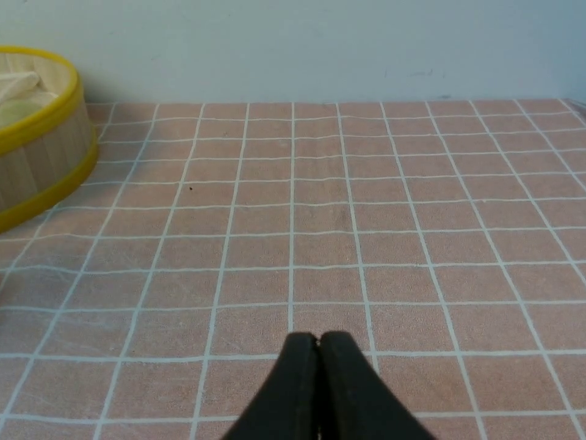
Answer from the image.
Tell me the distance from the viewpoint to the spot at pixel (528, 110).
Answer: Approximately 60.1 centimeters
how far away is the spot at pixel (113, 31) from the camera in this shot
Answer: Approximately 59.9 centimeters
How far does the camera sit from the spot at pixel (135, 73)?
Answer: Approximately 62.8 centimeters
